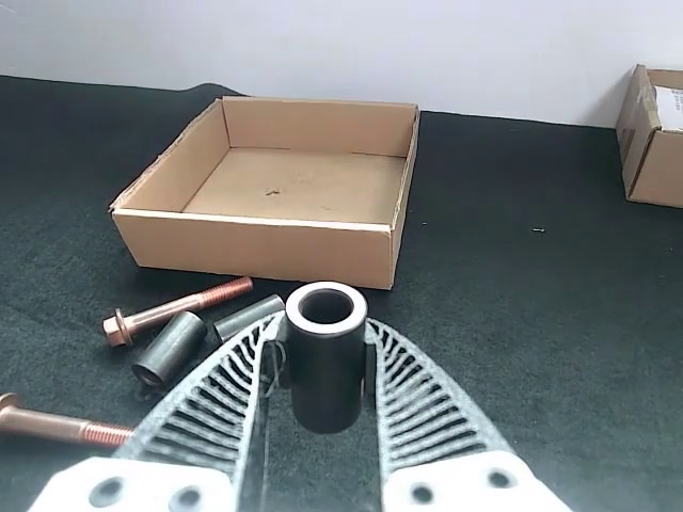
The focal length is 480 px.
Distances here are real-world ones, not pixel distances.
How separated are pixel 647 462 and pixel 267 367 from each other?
0.559 ft

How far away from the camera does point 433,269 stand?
28.2 centimetres

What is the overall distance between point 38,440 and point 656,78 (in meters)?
0.453

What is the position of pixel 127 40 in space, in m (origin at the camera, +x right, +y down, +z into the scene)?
(-0.210, -0.209, 0.487)

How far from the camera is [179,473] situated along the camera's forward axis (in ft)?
0.245

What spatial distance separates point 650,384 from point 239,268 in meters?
0.212

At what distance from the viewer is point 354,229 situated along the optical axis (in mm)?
245

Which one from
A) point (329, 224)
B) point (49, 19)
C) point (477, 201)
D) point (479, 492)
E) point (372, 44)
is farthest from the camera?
point (49, 19)

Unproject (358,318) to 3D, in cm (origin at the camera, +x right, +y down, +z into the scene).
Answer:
(0.5, 1.6, 11.4)

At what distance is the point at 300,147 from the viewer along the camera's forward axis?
0.388m

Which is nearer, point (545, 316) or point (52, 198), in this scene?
point (545, 316)

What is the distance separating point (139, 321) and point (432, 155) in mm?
248

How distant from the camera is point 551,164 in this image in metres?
0.361

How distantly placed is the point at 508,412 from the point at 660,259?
0.142 m

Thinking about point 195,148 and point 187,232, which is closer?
point 187,232

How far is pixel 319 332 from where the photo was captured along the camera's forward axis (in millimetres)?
110

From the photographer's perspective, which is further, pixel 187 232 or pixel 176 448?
pixel 187 232

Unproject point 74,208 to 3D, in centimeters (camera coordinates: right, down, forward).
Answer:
(-18.6, -2.8, 34.4)

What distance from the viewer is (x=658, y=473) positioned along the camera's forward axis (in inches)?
7.41

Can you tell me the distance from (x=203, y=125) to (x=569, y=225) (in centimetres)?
26.3

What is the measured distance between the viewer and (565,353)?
23.2 cm

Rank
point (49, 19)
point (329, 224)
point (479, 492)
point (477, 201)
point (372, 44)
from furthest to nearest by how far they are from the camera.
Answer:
1. point (49, 19)
2. point (372, 44)
3. point (477, 201)
4. point (329, 224)
5. point (479, 492)

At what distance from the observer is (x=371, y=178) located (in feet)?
1.161
